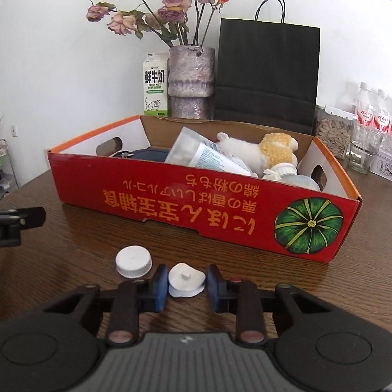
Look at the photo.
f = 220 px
How far away from the viewer does the dark blue pouch located at (151,154) sit, in centimeters? Reply in plain English.
29.8cm, roughly.
quick q: the white tube located at (211,157) under 9.1cm from the cam?
No.
How much farther off is the plush sheep located at (265,148) than the red cardboard box located at (187,208), in centimeters? Reply in plain English.
Close to 8.8cm.
